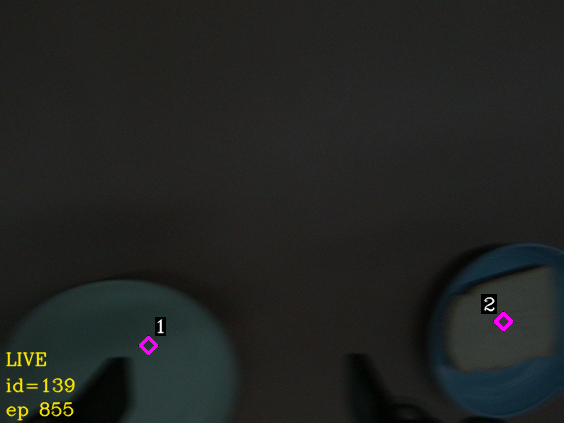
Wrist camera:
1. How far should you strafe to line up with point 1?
9.8 cm to the left
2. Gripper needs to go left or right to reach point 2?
right
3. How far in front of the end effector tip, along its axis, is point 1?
17.2 cm
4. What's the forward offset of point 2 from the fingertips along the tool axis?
23.0 cm
